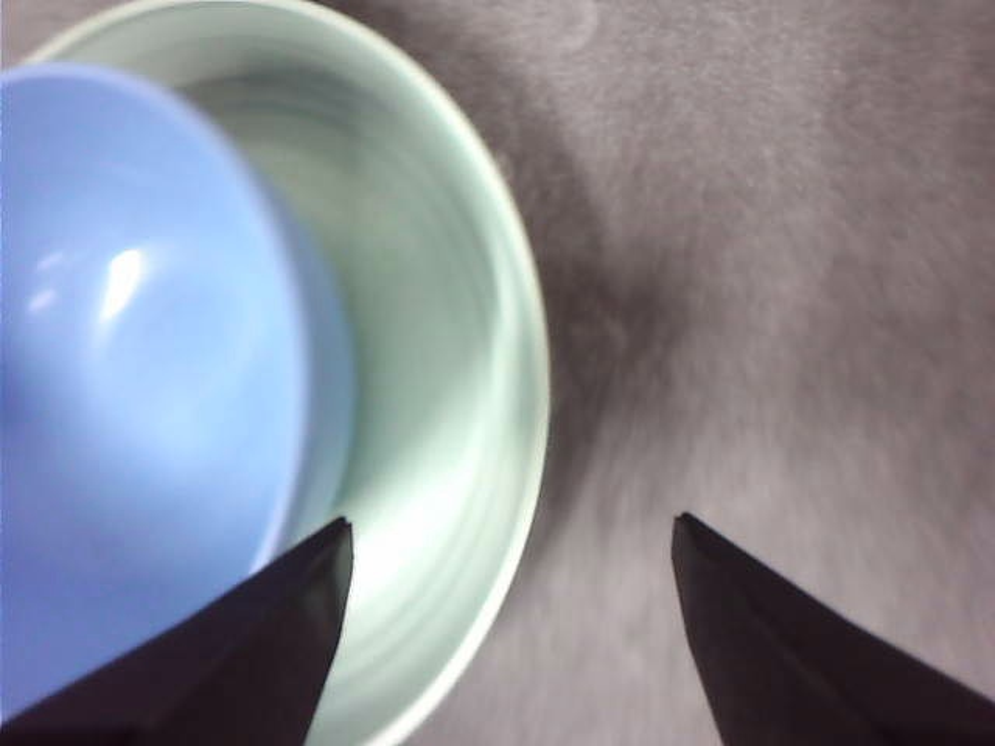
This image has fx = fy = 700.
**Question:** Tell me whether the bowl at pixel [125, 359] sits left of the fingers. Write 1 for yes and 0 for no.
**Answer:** 1

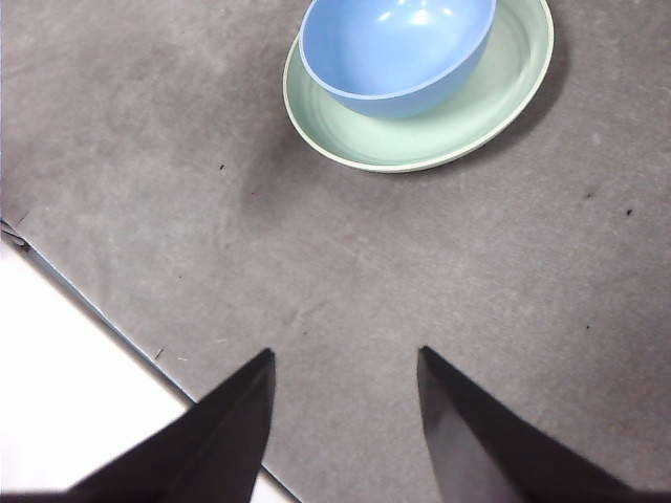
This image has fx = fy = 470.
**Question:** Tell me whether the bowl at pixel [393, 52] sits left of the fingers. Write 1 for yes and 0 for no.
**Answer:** 0

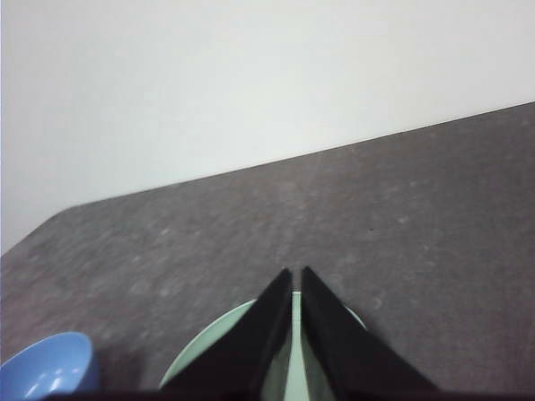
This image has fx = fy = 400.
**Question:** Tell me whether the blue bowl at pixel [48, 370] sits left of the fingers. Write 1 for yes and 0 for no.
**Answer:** 1

